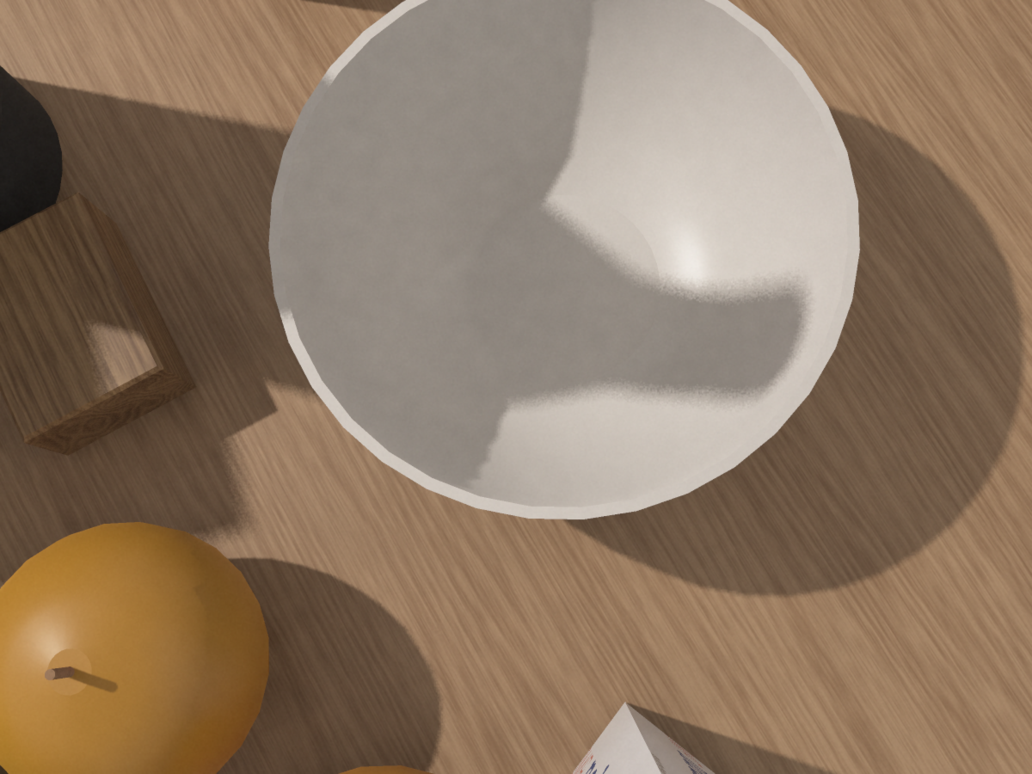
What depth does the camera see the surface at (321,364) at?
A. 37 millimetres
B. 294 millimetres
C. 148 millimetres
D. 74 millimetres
B
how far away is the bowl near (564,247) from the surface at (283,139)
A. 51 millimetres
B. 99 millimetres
B
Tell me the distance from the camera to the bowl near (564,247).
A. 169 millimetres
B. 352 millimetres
B
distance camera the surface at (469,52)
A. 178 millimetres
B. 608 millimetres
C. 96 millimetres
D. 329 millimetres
D
